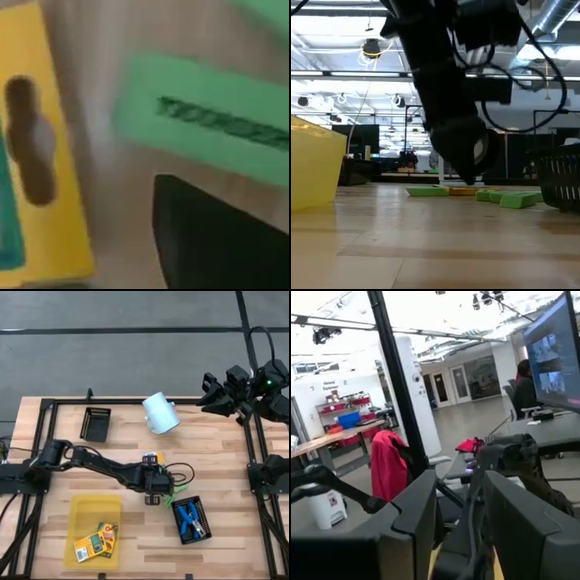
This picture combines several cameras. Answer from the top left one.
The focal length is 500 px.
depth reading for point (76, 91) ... 13.2 cm
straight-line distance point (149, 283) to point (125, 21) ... 6.7 cm
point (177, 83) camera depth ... 11.8 cm
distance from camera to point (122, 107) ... 12.5 cm
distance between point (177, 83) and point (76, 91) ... 2.9 cm
